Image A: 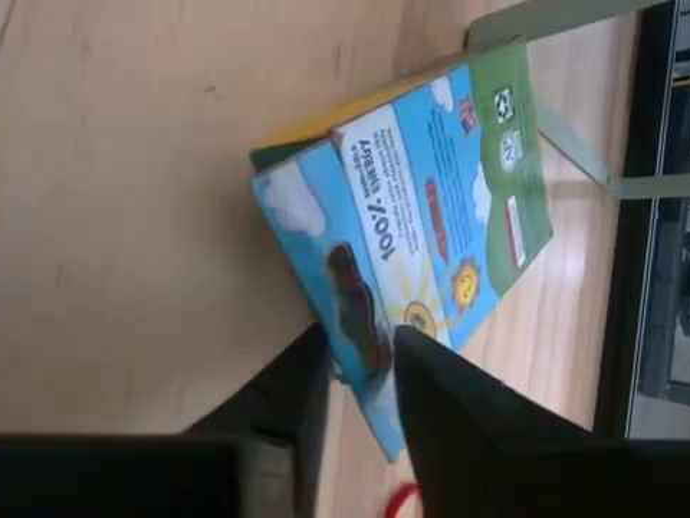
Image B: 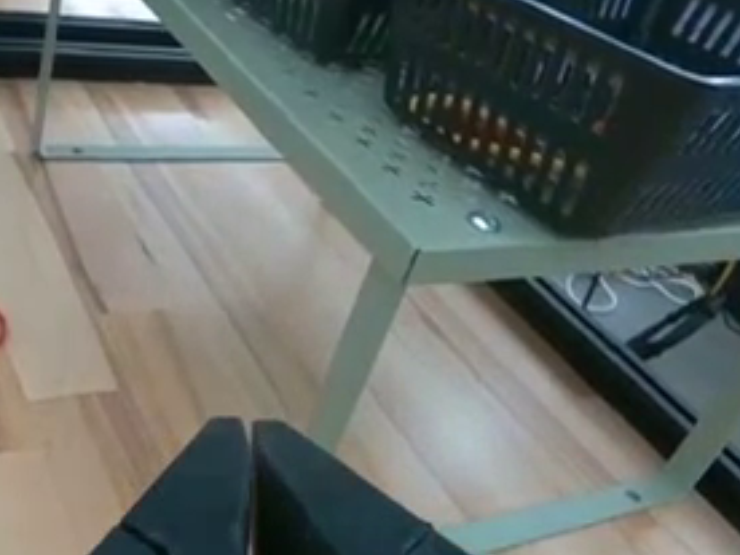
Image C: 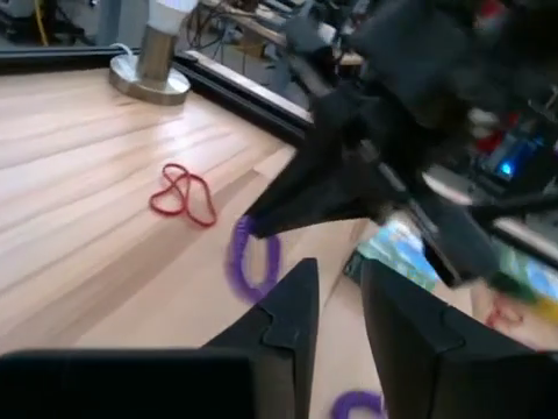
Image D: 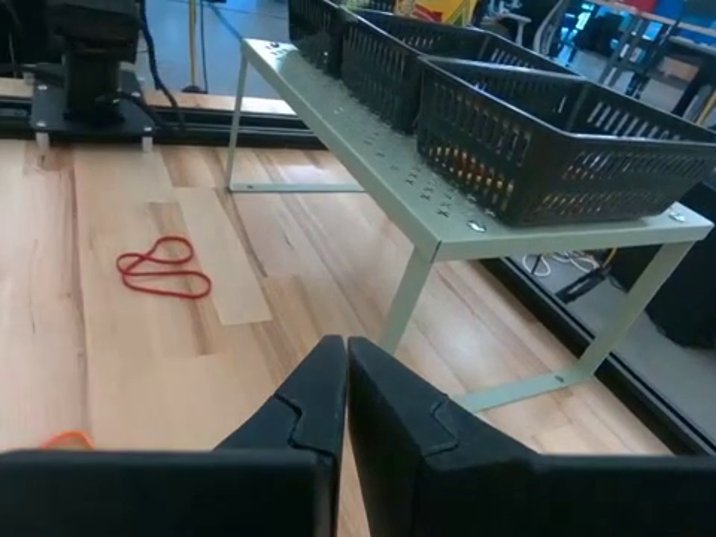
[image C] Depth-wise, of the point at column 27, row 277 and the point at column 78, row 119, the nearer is the point at column 27, row 277.
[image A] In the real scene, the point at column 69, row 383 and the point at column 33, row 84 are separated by 5 centimeters, point to point.
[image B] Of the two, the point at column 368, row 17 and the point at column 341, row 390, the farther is the point at column 368, row 17.
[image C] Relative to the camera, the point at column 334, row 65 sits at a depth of 21 centimeters.
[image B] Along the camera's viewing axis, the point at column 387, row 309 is 24 centimeters out.
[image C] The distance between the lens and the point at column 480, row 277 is 16 centimeters.
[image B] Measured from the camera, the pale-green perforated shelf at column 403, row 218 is 24 centimeters away.
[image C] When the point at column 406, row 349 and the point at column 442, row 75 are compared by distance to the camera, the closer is the point at column 406, row 349.
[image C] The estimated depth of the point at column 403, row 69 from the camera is 16 centimeters.
